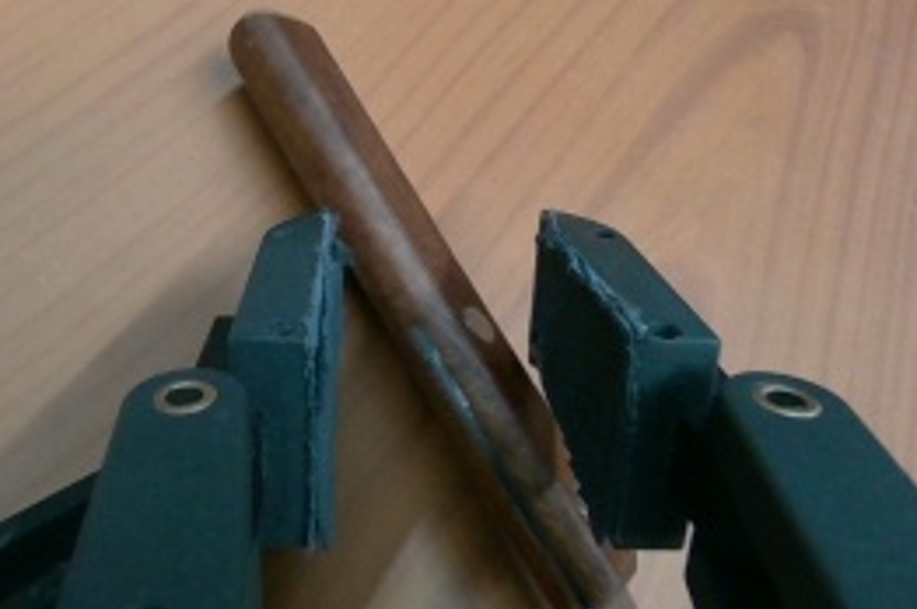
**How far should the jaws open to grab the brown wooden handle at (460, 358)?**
I'd say 1.2 centimeters.

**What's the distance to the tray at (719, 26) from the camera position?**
The tray at (719, 26) sits about 18.4 centimeters away.

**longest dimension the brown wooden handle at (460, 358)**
About 8.8 centimeters, I think.

